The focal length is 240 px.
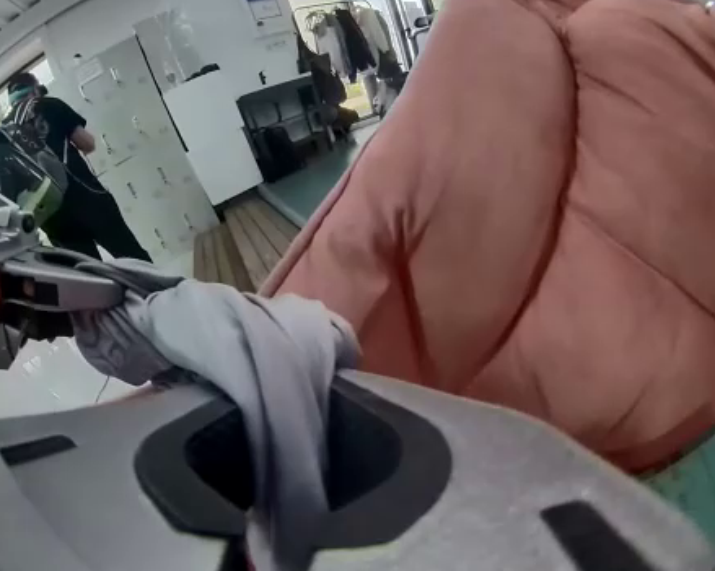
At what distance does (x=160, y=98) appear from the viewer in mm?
1105

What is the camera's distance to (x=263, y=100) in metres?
1.683

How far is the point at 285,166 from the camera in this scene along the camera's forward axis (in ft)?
5.907

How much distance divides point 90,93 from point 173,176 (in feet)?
3.231

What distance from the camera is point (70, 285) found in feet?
0.361

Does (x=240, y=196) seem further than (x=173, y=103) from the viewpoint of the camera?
Yes

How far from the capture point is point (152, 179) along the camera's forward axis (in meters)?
1.367

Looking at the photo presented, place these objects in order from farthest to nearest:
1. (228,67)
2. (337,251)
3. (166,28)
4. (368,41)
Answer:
1. (368,41)
2. (228,67)
3. (166,28)
4. (337,251)

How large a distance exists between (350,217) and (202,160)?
6.479ft

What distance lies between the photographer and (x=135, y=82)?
929 mm

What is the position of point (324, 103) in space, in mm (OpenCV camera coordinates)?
(-247, -1793, 2009)

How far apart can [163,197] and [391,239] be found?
2131mm

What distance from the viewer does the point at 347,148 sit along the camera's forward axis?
6.831ft

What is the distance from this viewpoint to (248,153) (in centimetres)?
167.3

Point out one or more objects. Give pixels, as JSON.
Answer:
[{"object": "pink seat cushion", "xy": [588, 212]}, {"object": "cloth", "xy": [264, 374]}]

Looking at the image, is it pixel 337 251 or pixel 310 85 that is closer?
pixel 337 251

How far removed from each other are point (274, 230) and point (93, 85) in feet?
6.153

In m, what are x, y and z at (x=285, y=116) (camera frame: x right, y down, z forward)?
(-0.655, -1.687, 2.006)
